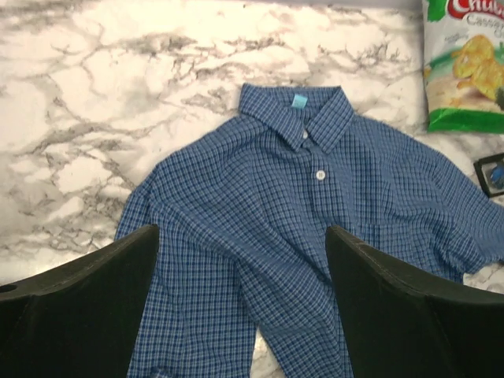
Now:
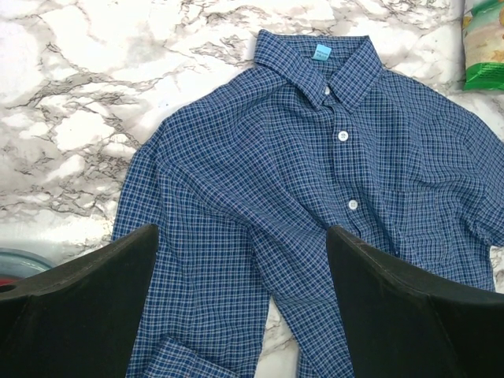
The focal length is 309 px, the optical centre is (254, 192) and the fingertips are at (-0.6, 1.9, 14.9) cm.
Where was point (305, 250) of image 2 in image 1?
[288, 281]
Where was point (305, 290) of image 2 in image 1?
[289, 320]
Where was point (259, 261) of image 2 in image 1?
[246, 293]
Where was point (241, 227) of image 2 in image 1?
[228, 261]
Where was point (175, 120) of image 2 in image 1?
[167, 164]
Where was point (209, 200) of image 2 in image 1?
[198, 236]
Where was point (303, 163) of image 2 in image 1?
[285, 200]
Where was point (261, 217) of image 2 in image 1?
[247, 251]
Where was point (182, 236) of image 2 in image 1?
[173, 271]
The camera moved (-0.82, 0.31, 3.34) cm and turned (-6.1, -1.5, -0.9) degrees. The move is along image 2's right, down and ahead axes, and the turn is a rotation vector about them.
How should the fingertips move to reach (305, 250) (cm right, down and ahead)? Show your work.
Same point in image 1: (288, 281)
Lens distortion: small
Corrected for the turn = (288, 281) rotated by (6.1, 1.5, 0.9) degrees = (294, 247)
Parallax in x = 294 − 305 = -11 px
Pixels from centre = 294 − 254 = 40 px
Depth = (focal length × move right − pixels from centre × move ahead) ÷ parallax = (309 × (-0.82) − 40 × 3.34) ÷ (-11) = (-253.38 − 133.6) ÷ (-11) = -386.98 ÷ (-11) = 35.2 cm
Right of the camera = (x − centre x) × depth ÷ focal length = (305 − 254) × 35.2 ÷ 309 = 5.8 cm
Down from the camera = (y − centre y) × depth ÷ focal length = (250 − 192) × 35.2 ÷ 309 = 6.6 cm
From the fingertips = (right, down, depth) − fingertips = (5.8, 6.6, 35.2) − (-0.6, 1.9, 14.9) = (6.4, 4.7, 20.3) cm
If I closed now, would that point be between the fingertips? no
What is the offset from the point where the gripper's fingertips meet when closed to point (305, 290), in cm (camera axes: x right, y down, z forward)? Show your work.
Same point in image 1: (289, 320)
Lens distortion: small
Corrected for the turn = (289, 320) rotated by (6.1, 1.5, 0.9) degrees = (294, 284)
Parallax in x = 294 − 305 = -11 px
Pixels from centre = 294 − 254 = 40 px
Depth = (focal length × move right − pixels from centre × move ahead) ÷ parallax = (309 × (-0.82) − 40 × 3.34) ÷ (-11) = (-253.38 − 133.6) ÷ (-11) = -386.98 ÷ (-11) = 35.2 cm
Right of the camera = (x − centre x) × depth ÷ focal length = (305 − 254) × 35.2 ÷ 309 = 5.8 cm
Down from the camera = (y − centre y) × depth ÷ focal length = (290 − 192) × 35.2 ÷ 309 = 11.2 cm
From the fingertips = (right, down, depth) − fingertips = (5.8, 11.2, 35.2) − (-0.6, 1.9, 14.9) = (6.4, 9.3, 20.3) cm
If I closed now, would that point be between the fingertips? no
